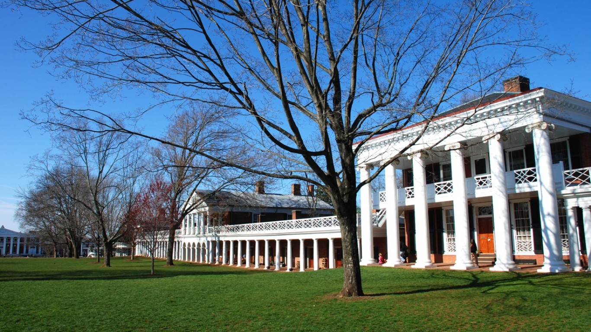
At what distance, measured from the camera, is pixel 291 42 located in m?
10.3

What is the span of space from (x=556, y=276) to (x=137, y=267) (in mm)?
30862

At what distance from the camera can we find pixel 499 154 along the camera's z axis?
60.0 ft

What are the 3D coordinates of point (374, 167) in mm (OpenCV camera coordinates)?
(4562, 62, 25266)

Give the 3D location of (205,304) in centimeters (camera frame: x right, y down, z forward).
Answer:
(-234, 359, 1134)

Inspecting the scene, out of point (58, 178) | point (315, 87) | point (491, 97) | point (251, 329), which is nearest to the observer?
point (251, 329)

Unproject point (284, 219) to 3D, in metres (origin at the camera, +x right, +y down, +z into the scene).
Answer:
(-1.29, 6.31, 51.19)

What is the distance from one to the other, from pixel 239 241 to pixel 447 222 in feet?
76.2

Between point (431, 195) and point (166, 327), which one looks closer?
point (166, 327)

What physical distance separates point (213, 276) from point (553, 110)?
16217 mm

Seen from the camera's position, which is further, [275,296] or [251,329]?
[275,296]

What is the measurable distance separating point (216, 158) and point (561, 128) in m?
15.4

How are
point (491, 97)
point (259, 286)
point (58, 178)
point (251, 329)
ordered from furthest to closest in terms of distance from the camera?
point (58, 178) > point (491, 97) > point (259, 286) > point (251, 329)

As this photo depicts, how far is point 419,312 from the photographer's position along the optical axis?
31.3ft

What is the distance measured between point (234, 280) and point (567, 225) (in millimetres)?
13688

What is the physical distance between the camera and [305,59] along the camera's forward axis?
36.5 ft

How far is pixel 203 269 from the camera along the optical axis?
34.5 metres

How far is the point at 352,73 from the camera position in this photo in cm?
1167

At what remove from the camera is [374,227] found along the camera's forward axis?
2873 cm

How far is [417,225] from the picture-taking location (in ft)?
70.2

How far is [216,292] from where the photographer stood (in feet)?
45.1

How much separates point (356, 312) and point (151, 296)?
21.1 ft

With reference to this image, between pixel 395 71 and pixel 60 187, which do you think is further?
pixel 60 187
